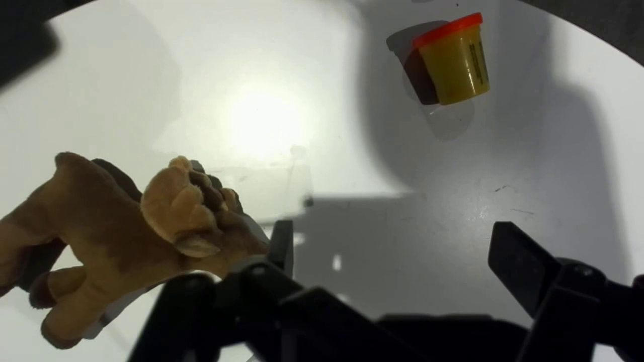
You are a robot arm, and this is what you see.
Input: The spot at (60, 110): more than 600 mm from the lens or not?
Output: no
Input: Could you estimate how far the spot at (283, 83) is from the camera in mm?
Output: 300
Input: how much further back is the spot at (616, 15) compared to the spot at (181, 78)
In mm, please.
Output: 624
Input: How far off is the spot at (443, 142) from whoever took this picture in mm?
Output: 308
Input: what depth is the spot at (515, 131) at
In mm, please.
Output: 307
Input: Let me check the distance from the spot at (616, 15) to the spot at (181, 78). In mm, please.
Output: 1102
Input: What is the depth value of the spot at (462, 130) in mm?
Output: 307
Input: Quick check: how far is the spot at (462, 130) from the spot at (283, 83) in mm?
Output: 153
